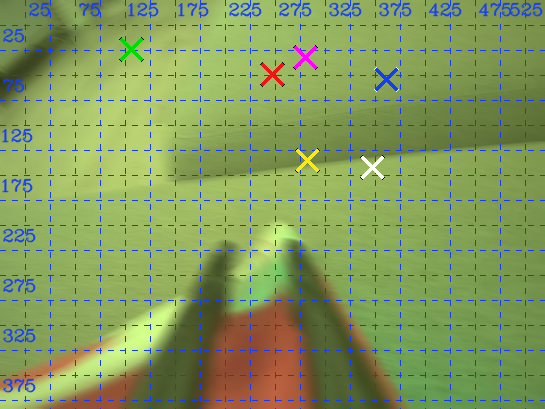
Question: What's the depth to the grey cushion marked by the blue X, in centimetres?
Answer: 31.9 cm

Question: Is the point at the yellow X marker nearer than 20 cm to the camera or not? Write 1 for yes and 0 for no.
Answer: 0

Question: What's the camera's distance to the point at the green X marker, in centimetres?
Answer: 176.8 cm

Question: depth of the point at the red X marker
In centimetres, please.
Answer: 36.5 cm

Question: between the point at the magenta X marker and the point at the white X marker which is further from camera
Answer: the point at the magenta X marker

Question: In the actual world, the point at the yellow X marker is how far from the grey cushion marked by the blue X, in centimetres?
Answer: 11.9 cm

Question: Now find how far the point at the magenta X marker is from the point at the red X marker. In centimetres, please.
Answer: 4.6 cm

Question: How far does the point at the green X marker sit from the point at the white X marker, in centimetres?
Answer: 205.8 cm

